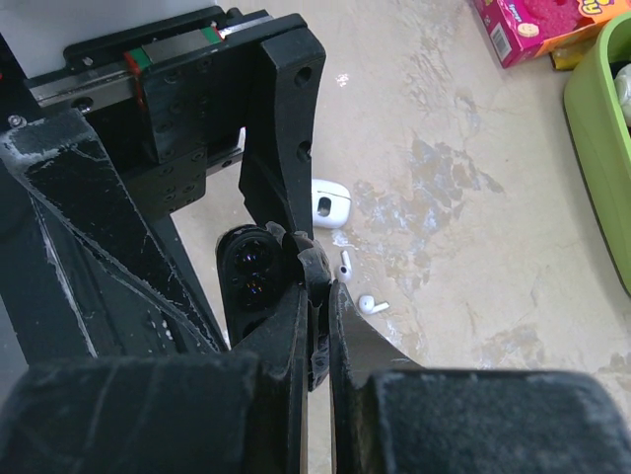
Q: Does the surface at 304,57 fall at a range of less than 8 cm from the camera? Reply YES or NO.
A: NO
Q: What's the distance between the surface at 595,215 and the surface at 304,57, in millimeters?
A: About 463 mm.
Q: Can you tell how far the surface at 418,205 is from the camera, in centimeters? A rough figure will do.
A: It's roughly 41 cm from the lens.
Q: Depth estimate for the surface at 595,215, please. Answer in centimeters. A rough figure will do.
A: It's 45 cm away.
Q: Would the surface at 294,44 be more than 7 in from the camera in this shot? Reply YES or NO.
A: NO
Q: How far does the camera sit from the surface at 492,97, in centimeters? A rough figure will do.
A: Somewhere near 45 cm.
